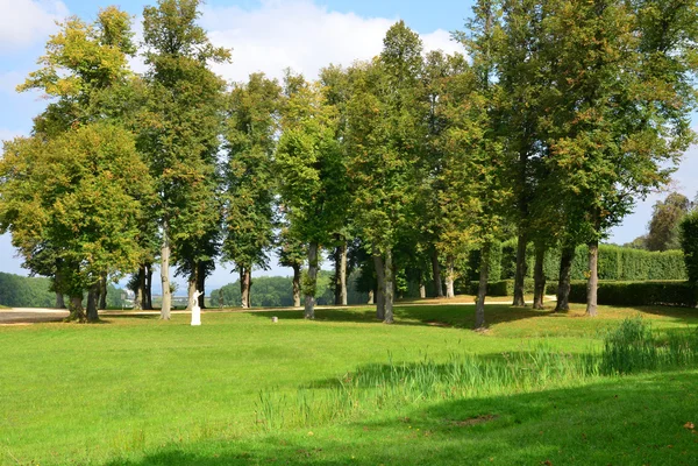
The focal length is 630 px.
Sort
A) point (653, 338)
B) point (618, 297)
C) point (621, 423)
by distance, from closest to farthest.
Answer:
point (621, 423) → point (653, 338) → point (618, 297)

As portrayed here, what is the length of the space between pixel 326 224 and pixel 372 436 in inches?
1331

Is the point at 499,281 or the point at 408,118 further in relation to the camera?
the point at 499,281

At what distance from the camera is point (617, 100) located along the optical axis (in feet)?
114

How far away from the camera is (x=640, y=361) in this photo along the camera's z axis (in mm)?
16094

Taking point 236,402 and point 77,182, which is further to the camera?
point 77,182

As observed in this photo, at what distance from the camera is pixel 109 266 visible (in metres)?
40.5

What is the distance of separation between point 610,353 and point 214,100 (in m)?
39.6

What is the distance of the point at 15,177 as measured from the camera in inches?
1912

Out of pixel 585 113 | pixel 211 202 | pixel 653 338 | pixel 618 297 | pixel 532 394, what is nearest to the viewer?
pixel 532 394

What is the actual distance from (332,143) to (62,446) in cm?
3473

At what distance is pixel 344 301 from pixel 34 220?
30.3m

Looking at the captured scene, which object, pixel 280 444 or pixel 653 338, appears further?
pixel 653 338

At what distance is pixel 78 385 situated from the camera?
19297 mm

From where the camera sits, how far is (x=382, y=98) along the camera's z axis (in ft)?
139

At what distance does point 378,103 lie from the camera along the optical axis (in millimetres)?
41219

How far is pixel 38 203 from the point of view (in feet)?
134

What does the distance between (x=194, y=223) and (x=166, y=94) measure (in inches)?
372

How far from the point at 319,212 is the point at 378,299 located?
7.63 m

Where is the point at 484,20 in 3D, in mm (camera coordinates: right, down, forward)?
(9165, -14358, 42344)

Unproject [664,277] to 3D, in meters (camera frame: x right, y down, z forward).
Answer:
(29.18, 4.14, 57.84)

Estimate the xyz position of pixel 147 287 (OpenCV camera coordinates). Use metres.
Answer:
(-21.42, 5.74, 66.44)

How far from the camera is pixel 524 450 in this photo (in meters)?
9.47
